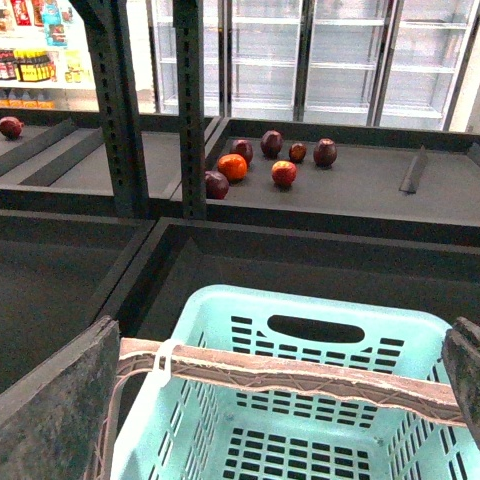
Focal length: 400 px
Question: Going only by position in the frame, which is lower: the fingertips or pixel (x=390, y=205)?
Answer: In the frame, the fingertips appear lower than pixel (x=390, y=205).

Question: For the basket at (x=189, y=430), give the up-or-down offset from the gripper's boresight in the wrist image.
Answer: The basket at (x=189, y=430) is 29.5 centimeters down.

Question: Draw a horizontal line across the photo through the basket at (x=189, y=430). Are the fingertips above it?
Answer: Yes.

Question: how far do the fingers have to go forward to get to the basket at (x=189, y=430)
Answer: 17.7 centimeters forward.

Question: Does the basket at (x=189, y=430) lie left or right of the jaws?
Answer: Confirmed: left.

